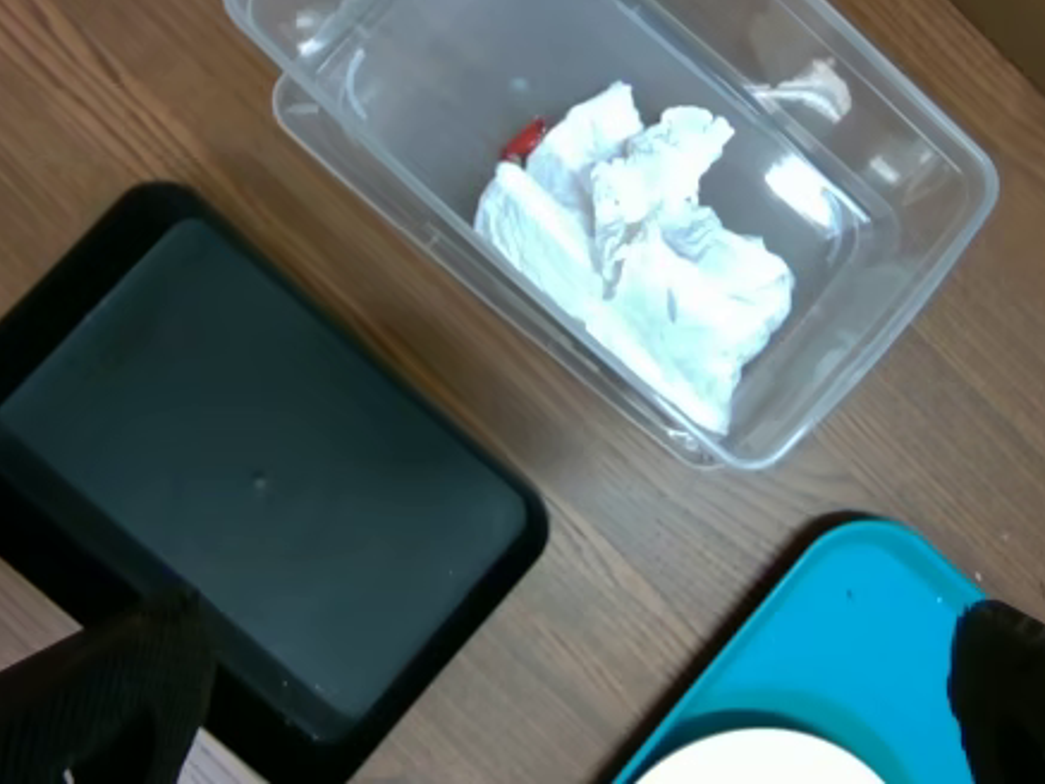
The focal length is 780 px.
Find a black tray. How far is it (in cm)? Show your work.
Location: (166, 441)
Endpoints: (17, 306), (434, 672)
Size in pixels = √((434 - 17)² + (672 - 306)²) = 555 px
Actual size ≈ 28.5 cm
Distance = focal length · actual size / size in pixels = 780 · 28.5 / 555 = 40.1 cm
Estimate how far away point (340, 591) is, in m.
0.41
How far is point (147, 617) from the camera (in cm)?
8.2
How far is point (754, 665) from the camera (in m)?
0.43
